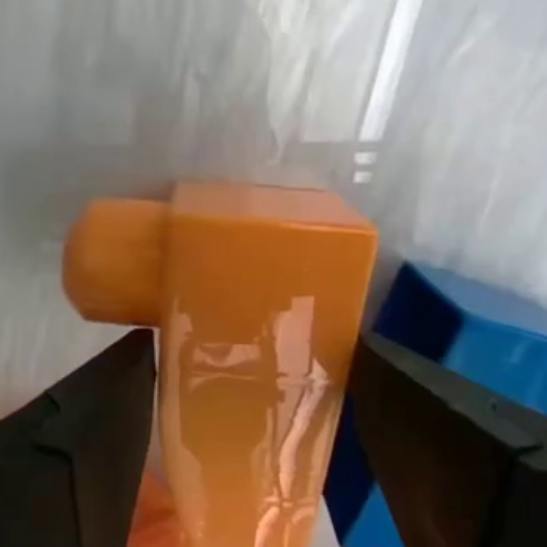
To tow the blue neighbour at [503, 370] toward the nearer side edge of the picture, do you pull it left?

no

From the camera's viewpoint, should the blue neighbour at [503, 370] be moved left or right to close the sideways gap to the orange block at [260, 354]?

left

